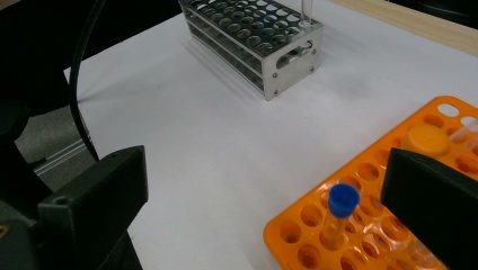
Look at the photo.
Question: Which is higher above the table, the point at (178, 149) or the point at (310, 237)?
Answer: The point at (310, 237).

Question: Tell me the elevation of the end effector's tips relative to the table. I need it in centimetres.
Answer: 16.7 cm.

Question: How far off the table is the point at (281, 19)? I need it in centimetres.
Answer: 7.4 cm.

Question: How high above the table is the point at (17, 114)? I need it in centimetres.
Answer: 3.7 cm.

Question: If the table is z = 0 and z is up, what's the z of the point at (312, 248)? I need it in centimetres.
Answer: 4.8 cm.

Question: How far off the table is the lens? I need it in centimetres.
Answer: 26.2 cm.

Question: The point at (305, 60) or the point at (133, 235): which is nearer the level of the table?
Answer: The point at (133, 235).

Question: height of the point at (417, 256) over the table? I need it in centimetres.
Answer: 5.3 cm.

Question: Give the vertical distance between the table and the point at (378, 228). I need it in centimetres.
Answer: 4.9 cm.

